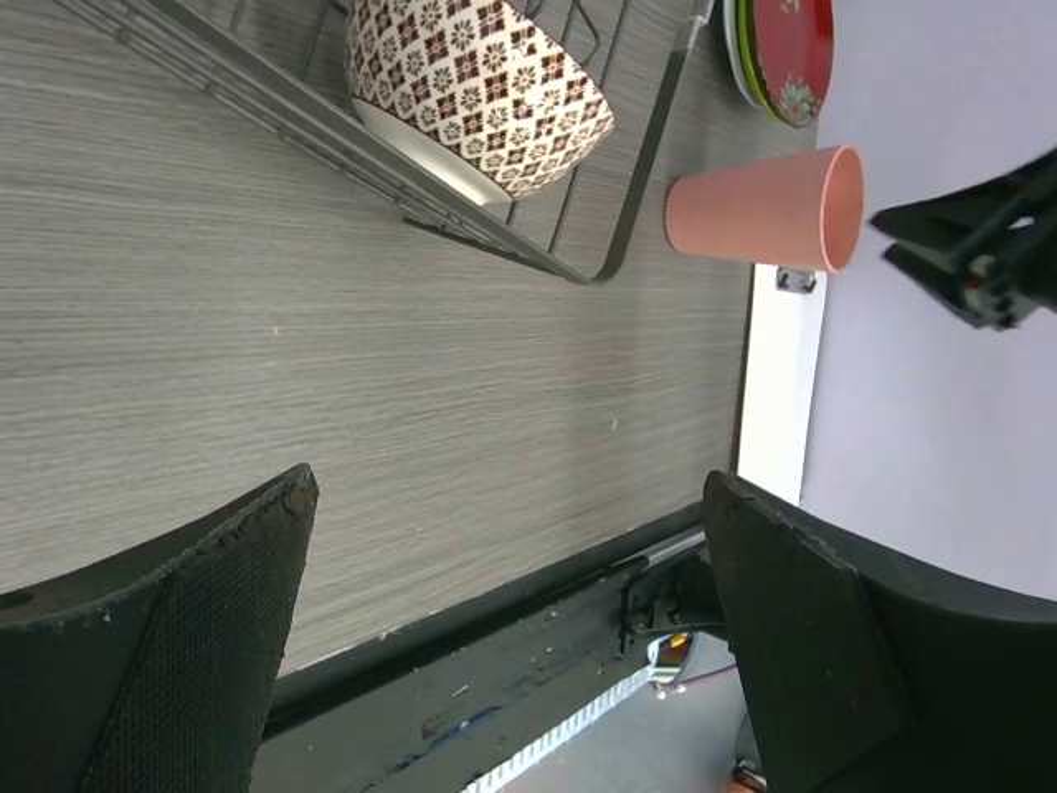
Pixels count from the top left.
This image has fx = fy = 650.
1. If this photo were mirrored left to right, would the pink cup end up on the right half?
No
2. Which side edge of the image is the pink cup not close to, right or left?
Left
